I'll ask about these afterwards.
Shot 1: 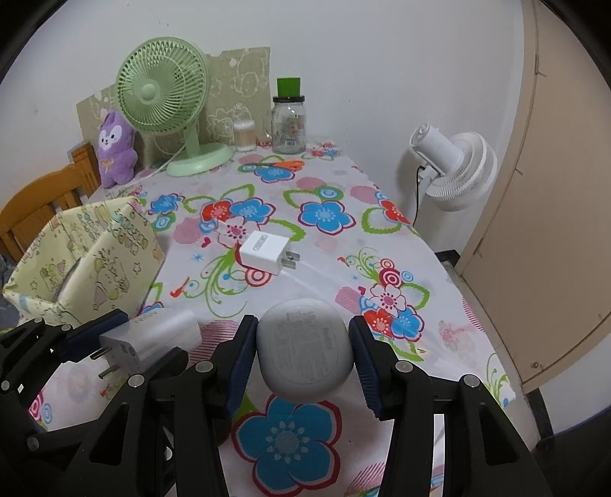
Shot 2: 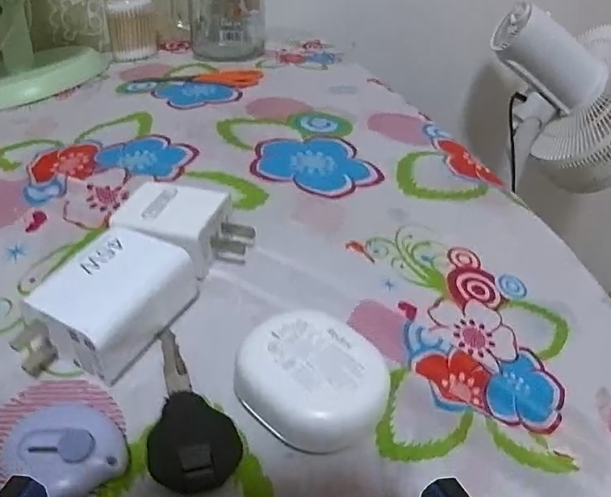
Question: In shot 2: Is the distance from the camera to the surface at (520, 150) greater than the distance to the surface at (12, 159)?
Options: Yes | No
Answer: Yes

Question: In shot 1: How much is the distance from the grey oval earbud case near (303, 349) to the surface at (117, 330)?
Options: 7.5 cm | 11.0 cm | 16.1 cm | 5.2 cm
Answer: 11.0 cm

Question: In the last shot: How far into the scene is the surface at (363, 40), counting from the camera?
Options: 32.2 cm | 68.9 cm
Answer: 68.9 cm

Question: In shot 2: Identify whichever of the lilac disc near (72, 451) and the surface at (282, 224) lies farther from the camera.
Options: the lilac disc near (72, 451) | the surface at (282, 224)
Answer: the surface at (282, 224)

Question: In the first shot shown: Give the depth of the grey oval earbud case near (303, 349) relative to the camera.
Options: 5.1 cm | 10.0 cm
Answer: 10.0 cm

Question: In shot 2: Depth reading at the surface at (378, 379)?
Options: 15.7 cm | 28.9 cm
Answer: 15.7 cm

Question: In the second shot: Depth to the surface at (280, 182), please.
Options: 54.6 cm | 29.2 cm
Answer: 29.2 cm

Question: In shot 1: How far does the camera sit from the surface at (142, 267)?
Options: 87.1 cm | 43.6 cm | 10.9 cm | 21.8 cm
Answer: 21.8 cm

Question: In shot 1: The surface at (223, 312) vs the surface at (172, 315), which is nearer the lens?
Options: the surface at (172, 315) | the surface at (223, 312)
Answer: the surface at (172, 315)

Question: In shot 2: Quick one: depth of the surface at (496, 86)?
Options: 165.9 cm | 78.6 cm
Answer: 78.6 cm

